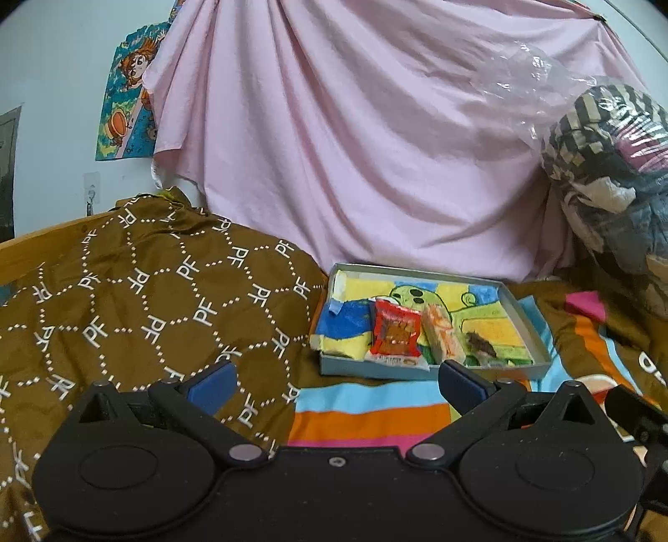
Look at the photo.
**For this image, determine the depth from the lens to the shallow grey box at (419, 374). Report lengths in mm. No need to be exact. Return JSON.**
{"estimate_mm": 392}

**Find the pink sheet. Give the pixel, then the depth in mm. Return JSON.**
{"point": [355, 146], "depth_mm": 559}

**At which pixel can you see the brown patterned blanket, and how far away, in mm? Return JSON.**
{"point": [146, 300], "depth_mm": 338}

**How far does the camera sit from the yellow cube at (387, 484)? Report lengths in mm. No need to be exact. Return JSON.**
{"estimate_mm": null}

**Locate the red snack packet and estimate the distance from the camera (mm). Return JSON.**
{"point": [395, 331], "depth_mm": 442}

